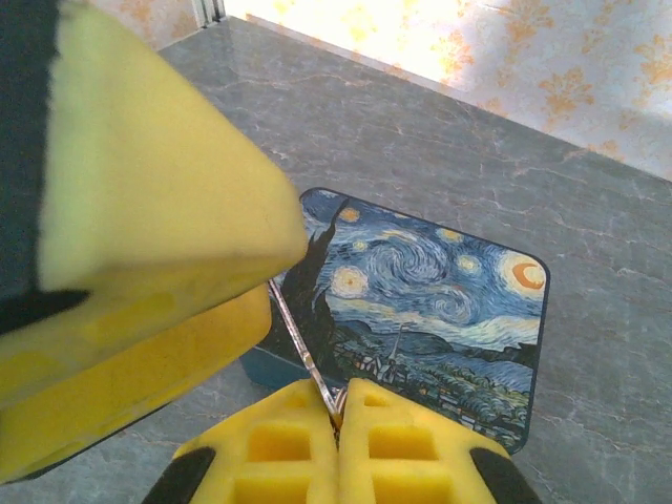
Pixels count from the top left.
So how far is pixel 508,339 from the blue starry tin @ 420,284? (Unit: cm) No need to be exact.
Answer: About 6 centimeters.
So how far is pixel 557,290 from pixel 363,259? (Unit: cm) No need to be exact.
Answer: About 18 centimeters.
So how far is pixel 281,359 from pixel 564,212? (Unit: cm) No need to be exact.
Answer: About 32 centimeters.
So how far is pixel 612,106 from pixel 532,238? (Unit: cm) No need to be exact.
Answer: About 20 centimeters.
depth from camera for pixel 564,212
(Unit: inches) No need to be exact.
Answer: 16 inches or so.
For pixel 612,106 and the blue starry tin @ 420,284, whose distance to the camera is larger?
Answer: Pixel 612,106 lies farther out.
